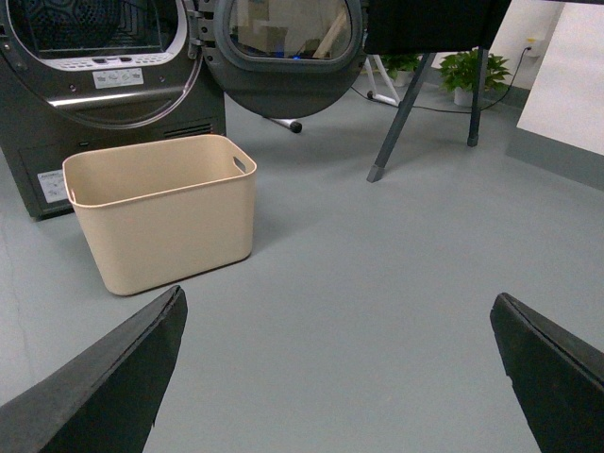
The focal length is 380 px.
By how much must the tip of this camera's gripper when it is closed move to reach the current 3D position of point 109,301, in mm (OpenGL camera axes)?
(-420, -130, -698)

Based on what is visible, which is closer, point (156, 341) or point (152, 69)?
point (156, 341)

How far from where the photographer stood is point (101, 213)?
69.6 cm

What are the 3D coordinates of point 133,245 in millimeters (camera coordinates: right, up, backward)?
(-340, -28, -758)

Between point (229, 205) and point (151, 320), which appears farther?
point (229, 205)

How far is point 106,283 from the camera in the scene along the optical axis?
79.6cm

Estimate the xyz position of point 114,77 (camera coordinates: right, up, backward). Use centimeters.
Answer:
(-49.1, 40.4, -98.0)

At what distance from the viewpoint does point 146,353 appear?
7.9cm

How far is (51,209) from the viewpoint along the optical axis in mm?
1032

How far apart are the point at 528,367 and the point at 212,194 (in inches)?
29.61

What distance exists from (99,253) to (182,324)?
0.746m

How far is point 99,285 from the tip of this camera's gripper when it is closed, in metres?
0.877

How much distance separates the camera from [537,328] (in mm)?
83

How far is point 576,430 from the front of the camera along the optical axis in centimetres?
7.3

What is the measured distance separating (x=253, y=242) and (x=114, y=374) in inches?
37.92

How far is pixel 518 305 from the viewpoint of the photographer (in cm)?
9.2

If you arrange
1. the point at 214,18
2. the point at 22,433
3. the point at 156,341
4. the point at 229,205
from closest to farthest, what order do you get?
the point at 22,433, the point at 156,341, the point at 229,205, the point at 214,18

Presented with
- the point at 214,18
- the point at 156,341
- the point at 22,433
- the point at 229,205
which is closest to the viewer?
the point at 22,433

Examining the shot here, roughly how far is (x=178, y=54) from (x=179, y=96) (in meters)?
0.112

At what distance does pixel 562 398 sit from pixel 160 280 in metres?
0.845

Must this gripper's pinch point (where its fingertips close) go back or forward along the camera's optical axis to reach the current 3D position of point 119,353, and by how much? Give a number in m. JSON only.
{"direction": "back", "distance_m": 0.030}

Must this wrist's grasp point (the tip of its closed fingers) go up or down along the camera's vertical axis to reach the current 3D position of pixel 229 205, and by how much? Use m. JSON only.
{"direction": "up", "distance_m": 0.077}

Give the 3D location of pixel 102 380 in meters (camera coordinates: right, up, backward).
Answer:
(-0.035, -0.026, -0.066)

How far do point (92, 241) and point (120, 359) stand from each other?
762 millimetres

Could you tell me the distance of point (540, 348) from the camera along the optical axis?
0.268 feet

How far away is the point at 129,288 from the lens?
804 millimetres

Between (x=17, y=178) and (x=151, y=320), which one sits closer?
(x=151, y=320)
